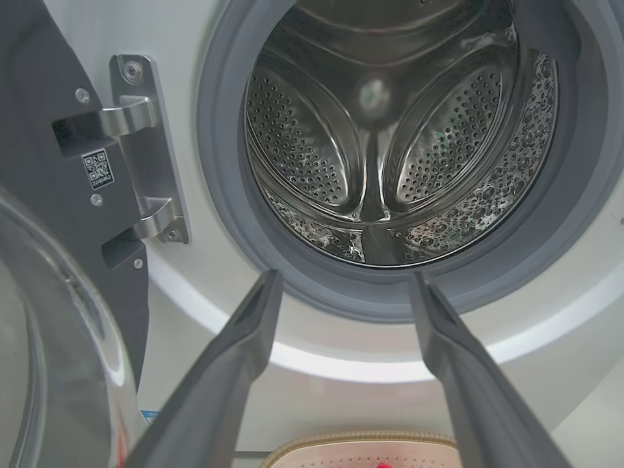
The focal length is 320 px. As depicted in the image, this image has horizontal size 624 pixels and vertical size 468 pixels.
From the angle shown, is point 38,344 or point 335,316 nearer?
point 38,344

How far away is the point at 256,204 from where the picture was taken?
25.8 centimetres

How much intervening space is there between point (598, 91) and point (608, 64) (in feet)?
0.07

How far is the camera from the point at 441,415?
1.217 feet

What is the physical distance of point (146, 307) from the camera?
0.23 m

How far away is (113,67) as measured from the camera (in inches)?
7.53

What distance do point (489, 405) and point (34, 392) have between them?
0.18 meters

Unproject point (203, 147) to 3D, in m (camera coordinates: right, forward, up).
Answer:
(-0.073, 0.221, 0.058)

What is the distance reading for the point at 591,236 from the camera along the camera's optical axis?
0.24 m

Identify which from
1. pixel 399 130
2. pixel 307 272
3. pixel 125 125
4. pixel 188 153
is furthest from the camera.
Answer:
pixel 399 130

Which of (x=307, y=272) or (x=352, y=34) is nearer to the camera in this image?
(x=307, y=272)

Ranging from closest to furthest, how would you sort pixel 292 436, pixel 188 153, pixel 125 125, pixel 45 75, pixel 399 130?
pixel 45 75
pixel 125 125
pixel 188 153
pixel 292 436
pixel 399 130

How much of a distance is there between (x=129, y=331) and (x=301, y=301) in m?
0.14

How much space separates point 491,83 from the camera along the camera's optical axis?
0.45 m

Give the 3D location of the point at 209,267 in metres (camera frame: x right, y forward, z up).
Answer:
(-0.085, 0.279, -0.029)

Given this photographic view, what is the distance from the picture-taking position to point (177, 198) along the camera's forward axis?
9.45 inches

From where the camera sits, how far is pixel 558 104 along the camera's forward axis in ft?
0.76

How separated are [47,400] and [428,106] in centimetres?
52.4

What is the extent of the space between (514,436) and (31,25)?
20.3 centimetres

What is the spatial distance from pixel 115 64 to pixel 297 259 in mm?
191

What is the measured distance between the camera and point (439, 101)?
1.551ft

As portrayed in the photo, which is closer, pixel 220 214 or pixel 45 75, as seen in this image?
pixel 45 75

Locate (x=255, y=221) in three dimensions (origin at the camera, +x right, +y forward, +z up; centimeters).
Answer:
(-4.3, 25.4, 0.9)
